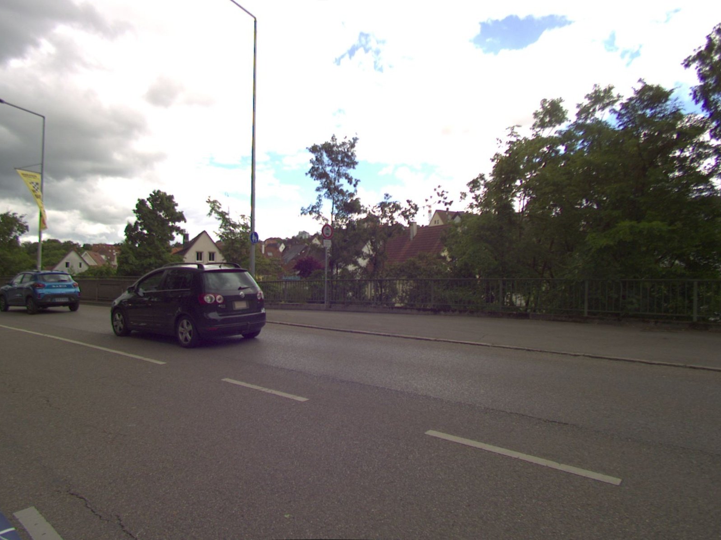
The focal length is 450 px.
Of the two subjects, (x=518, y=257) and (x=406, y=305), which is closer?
(x=518, y=257)

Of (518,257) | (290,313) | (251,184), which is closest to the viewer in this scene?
(290,313)

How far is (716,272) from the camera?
38.8 feet

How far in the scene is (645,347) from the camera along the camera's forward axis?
8437mm

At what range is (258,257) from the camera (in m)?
31.4

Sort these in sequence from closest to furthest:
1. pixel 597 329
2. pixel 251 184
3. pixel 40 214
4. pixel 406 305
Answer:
pixel 597 329 → pixel 251 184 → pixel 406 305 → pixel 40 214

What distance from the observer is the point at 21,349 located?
806cm

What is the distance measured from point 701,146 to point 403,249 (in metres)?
37.0

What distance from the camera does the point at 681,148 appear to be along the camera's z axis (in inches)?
547

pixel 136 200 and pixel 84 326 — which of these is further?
pixel 136 200

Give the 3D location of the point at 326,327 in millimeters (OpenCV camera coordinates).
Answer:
(-830, 1351, 10845)

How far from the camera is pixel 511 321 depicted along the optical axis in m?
12.9

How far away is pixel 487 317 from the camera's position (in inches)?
567

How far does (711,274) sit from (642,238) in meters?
1.66

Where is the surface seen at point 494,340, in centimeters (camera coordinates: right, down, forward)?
(254, 132, 882)

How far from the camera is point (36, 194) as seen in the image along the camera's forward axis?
78.9 ft

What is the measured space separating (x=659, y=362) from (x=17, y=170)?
97.4ft

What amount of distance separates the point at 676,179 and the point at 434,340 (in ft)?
25.4

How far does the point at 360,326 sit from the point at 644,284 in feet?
25.9

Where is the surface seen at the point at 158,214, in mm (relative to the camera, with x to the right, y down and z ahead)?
(-13999, -3713, 30081)

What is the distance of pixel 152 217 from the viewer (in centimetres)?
2910

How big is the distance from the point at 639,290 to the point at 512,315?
128 inches

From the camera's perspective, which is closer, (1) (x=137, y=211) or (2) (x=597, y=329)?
(2) (x=597, y=329)
